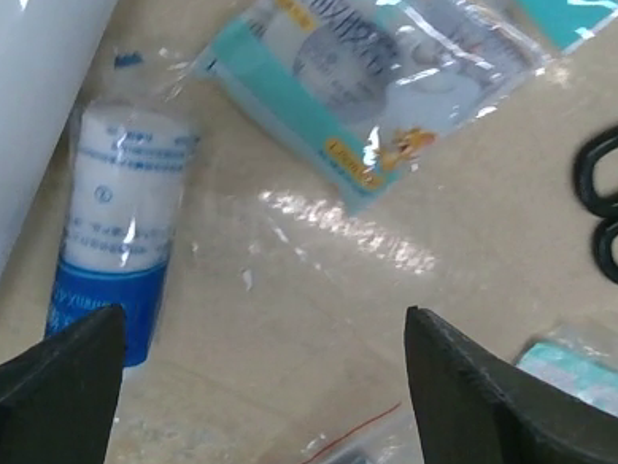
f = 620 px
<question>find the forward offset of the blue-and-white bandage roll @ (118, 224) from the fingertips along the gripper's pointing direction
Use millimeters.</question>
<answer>30 mm forward.</answer>
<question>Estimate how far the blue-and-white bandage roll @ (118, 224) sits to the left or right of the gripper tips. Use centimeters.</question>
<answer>Close to 4.1 cm left.</answer>
